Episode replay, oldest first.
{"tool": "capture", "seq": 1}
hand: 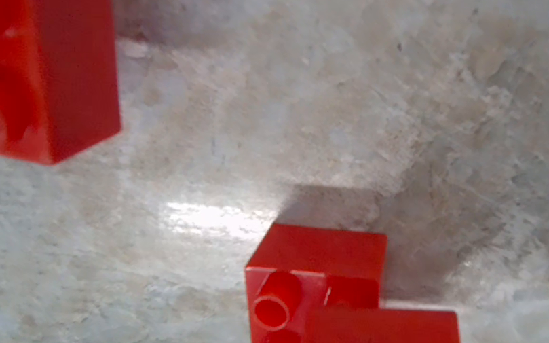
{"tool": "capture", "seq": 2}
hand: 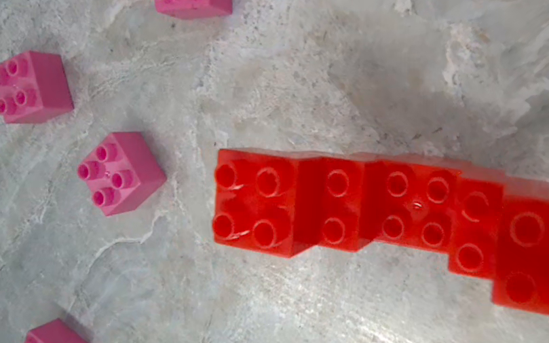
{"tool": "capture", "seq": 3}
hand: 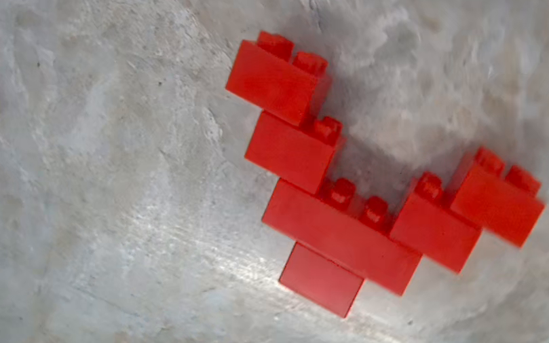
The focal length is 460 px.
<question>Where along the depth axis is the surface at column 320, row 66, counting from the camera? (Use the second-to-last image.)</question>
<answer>Approx. 229 millimetres</answer>
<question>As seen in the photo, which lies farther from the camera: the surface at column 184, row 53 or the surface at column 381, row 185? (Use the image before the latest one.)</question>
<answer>The surface at column 184, row 53</answer>
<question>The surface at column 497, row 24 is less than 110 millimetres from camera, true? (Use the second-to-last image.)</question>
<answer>No</answer>
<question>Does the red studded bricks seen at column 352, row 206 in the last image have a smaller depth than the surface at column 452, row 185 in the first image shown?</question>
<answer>No</answer>
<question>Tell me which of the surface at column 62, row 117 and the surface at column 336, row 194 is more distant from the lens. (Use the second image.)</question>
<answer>The surface at column 62, row 117</answer>
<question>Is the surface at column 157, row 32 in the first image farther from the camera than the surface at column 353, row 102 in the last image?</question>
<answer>No</answer>
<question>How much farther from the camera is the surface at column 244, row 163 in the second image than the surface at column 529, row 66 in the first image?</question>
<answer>71 millimetres</answer>
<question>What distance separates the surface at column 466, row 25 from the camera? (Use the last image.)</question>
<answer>Approx. 180 millimetres</answer>
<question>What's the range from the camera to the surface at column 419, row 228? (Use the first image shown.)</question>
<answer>Approx. 112 millimetres</answer>
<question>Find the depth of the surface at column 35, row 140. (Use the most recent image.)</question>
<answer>Approx. 257 millimetres</answer>
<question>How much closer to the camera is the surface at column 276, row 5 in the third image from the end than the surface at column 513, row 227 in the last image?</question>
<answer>55 millimetres</answer>
